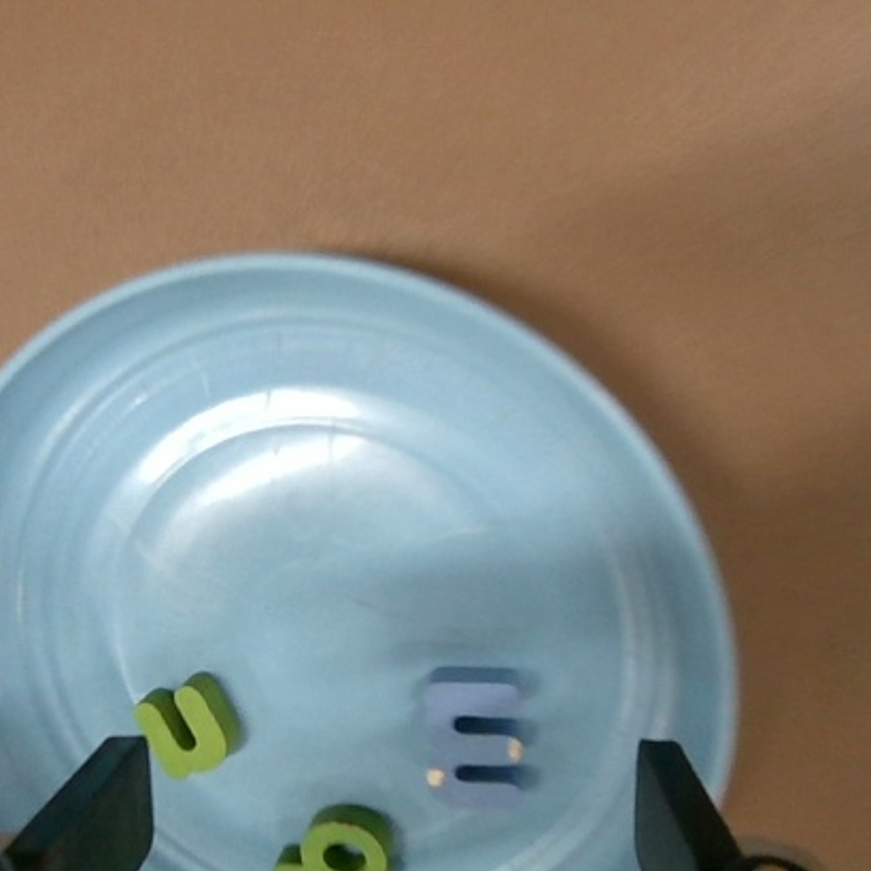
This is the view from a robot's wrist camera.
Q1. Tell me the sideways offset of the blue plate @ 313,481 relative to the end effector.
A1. Best guess: 22 mm left.

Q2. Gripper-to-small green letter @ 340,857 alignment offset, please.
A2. 18 mm left and 48 mm down should do it.

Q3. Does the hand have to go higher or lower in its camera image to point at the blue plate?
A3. Should be up.

